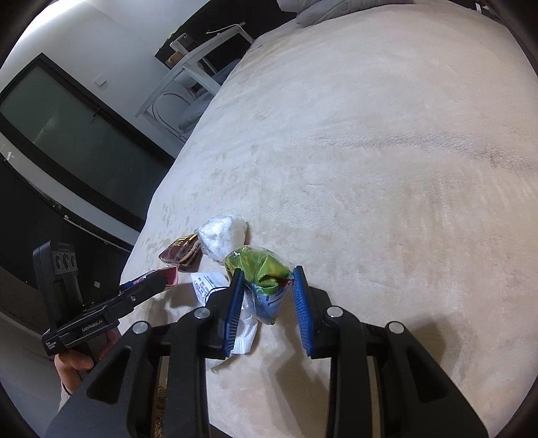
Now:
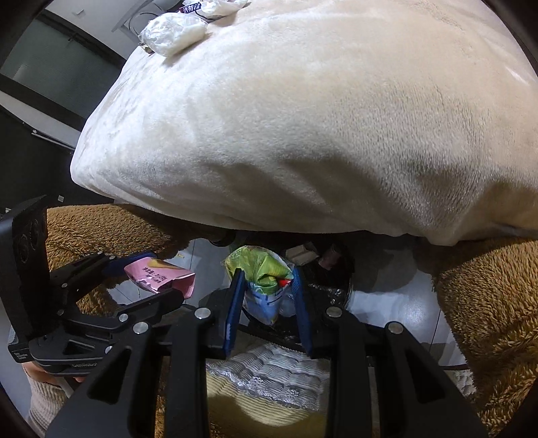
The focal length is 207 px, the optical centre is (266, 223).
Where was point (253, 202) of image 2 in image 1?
out of view
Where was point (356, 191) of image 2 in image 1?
out of view
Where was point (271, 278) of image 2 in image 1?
moved
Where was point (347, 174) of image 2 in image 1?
out of view
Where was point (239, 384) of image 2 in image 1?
out of view
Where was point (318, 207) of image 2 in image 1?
out of view
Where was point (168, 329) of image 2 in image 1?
on the gripper
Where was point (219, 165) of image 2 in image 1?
out of view
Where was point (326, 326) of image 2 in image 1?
on the gripper
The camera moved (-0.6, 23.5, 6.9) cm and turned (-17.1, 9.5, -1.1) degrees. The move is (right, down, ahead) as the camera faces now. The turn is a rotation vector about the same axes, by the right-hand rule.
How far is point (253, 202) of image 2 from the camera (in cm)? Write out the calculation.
Match in image 1: out of view, so can't triangulate
Depth by eye ~ 14.9 cm
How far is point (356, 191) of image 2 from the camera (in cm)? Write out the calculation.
Match in image 1: out of view, so can't triangulate
Depth by eye ~ 10.3 cm
